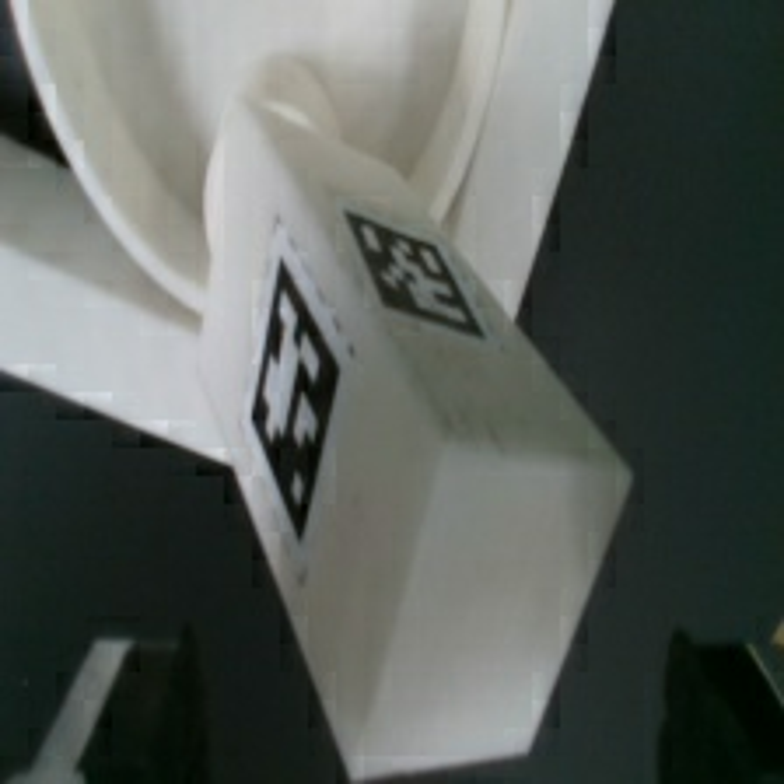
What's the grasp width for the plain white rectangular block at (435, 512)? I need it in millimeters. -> 56 mm
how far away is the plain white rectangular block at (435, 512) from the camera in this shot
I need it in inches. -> 2.8 in
